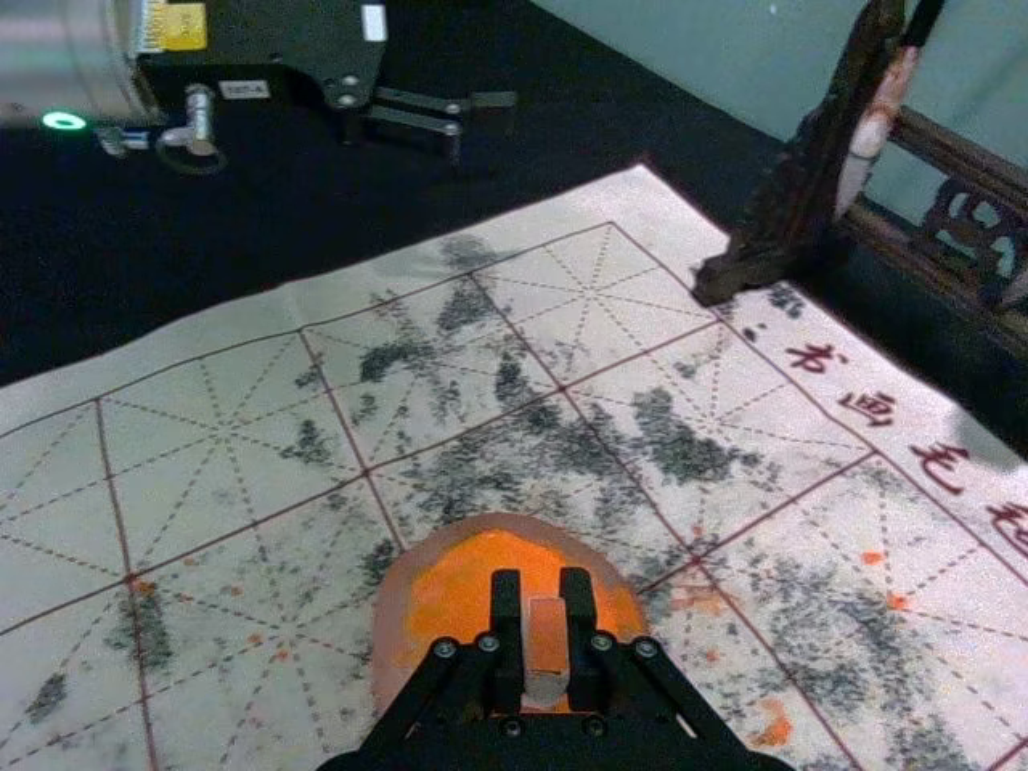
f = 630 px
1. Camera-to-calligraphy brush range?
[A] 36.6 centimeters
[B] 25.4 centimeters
[B]
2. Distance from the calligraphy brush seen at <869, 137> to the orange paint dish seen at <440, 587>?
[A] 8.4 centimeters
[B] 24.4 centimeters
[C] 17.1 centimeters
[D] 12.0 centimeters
[B]
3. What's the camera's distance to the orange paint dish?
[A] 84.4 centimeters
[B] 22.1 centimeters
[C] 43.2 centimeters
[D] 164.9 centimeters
[B]
